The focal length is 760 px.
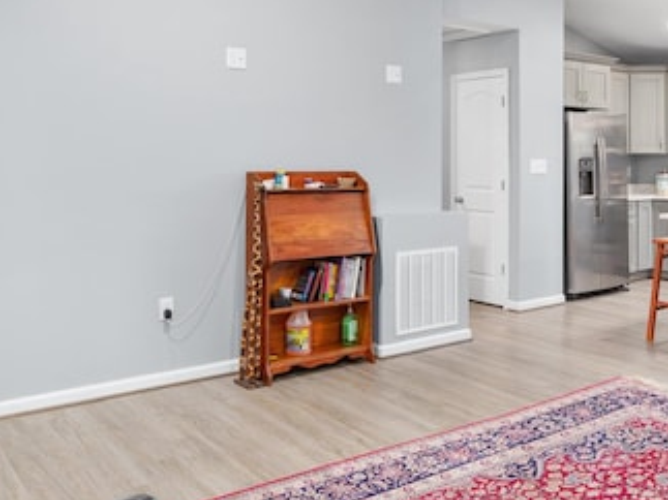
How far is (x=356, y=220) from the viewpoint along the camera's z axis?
185 inches

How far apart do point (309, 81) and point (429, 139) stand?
0.98 metres

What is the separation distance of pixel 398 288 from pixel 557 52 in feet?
8.92

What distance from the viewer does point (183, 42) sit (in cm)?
424

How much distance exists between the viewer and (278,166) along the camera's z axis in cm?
459

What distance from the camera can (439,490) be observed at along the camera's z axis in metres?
2.97

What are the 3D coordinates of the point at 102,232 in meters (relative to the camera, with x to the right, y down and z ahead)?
(-1.20, -0.11, 4.14)

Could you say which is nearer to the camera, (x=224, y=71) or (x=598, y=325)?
(x=224, y=71)

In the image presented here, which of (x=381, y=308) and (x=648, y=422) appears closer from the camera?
(x=648, y=422)

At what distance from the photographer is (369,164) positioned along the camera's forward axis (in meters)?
4.90

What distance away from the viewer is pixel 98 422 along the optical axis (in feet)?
12.8

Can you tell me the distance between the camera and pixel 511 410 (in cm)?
383

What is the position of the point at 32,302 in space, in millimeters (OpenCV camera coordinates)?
(-1482, 241, 4009)

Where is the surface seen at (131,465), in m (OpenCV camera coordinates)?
(-0.82, 0.87, 3.37)

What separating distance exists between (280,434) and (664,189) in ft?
18.8

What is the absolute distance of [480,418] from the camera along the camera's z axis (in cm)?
373

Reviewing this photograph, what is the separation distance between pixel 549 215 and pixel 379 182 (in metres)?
2.01

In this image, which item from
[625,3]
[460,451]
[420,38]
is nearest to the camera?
[460,451]

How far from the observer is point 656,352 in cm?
483

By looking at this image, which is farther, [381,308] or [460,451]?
[381,308]

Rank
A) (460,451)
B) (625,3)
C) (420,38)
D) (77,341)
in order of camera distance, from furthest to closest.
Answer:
(625,3)
(420,38)
(77,341)
(460,451)

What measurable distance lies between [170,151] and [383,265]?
1.49 meters

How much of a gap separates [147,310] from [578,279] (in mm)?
3873
